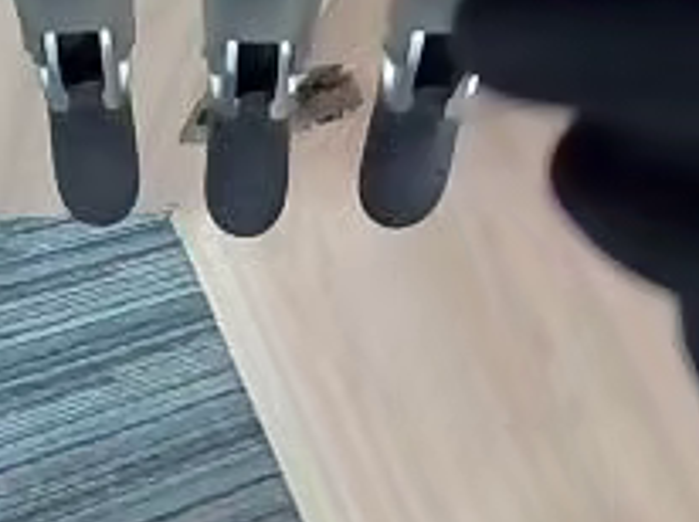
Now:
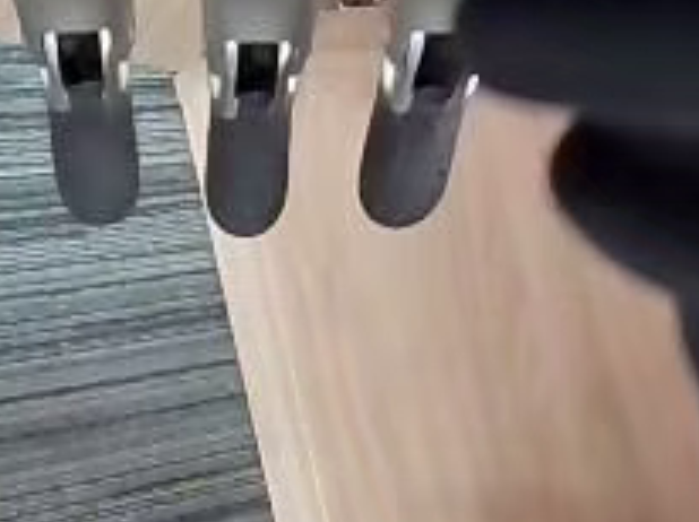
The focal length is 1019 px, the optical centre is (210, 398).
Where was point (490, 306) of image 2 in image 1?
[517, 374]
